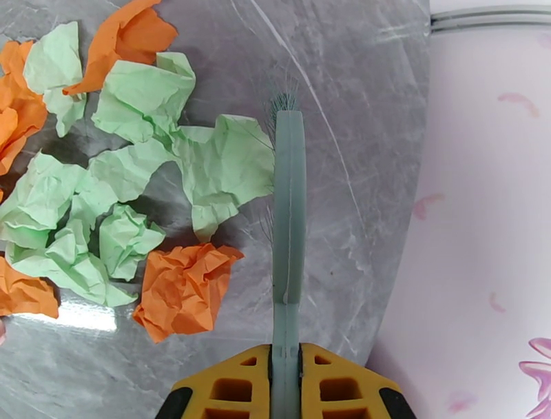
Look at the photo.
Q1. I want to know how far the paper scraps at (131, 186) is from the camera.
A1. approximately 165 millimeters

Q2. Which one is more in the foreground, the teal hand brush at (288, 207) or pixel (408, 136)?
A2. the teal hand brush at (288, 207)

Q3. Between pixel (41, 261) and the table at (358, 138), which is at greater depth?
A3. the table at (358, 138)

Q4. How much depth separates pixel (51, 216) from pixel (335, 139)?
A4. approximately 135 millimeters

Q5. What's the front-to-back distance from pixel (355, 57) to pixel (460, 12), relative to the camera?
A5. approximately 67 millimeters

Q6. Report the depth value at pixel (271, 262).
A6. approximately 252 millimeters

